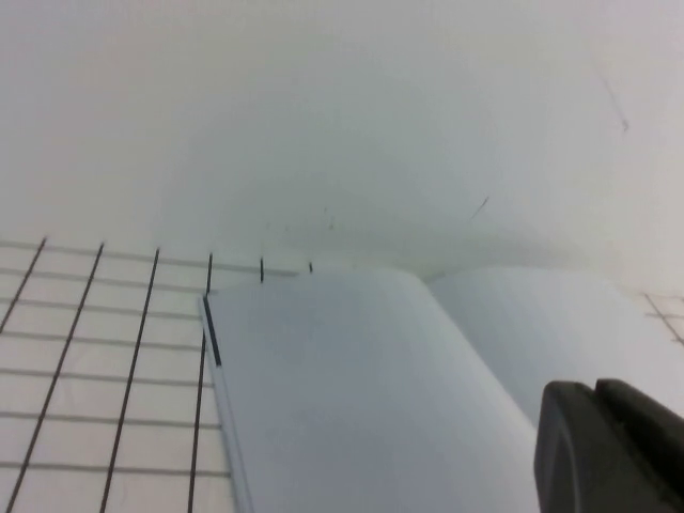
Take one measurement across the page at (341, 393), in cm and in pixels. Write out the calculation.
Physical span ~ 23.6 cm
Endpoints: (216, 396), (504, 390)
Apparent span = sqrt((504 - 216)**2 + (396 - 390)**2) = 288 px
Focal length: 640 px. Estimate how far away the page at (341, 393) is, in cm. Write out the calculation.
Depth = focal length * physical span / apparent span = 640 * 23.6 / 288 = 52.4 cm
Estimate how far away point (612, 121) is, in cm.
63.8
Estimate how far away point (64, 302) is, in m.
0.573
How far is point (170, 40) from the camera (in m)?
0.543
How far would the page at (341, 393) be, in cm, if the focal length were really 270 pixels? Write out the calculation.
Depth = focal length * physical span / apparent span = 270 * 23.6 / 288 = 22.1 cm
